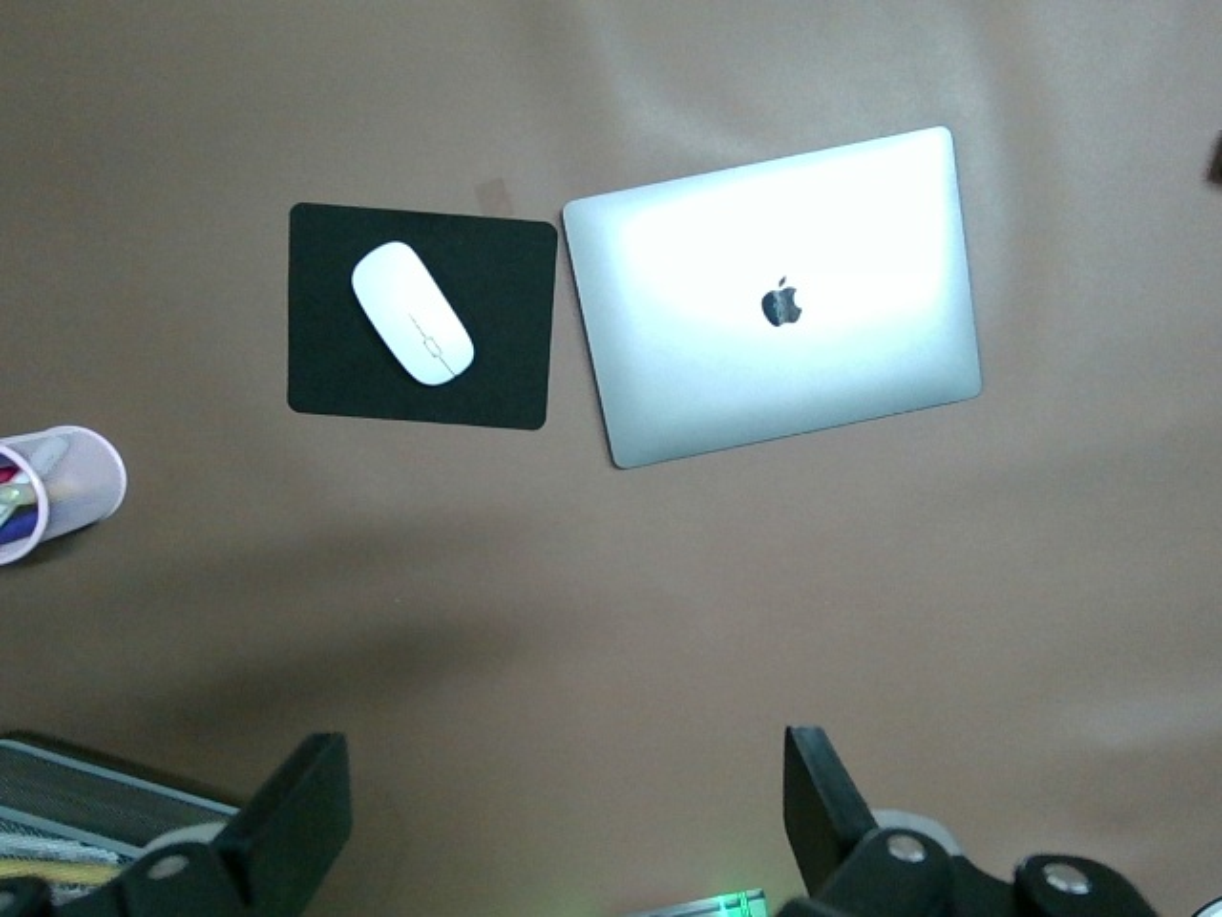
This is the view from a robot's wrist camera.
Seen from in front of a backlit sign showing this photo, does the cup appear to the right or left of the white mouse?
Left.
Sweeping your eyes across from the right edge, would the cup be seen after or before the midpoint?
After.
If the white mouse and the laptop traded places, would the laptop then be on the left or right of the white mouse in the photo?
Left.
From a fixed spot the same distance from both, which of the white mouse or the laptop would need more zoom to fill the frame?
The white mouse.
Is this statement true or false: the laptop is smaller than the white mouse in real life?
False.
